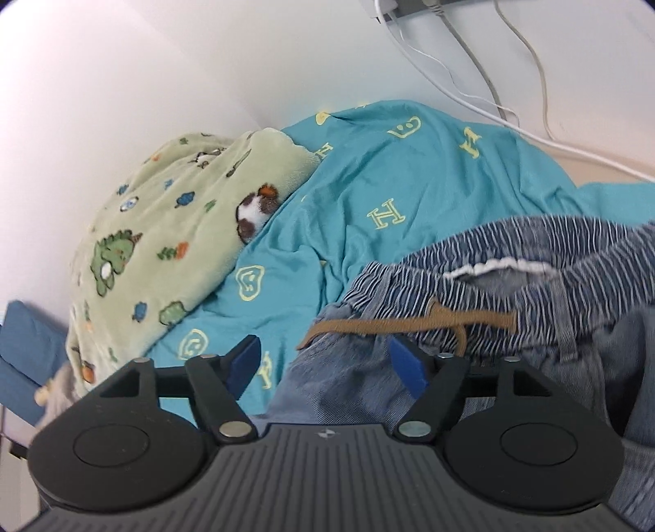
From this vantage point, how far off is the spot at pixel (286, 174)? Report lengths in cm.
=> Looks like 50.5 centimeters.
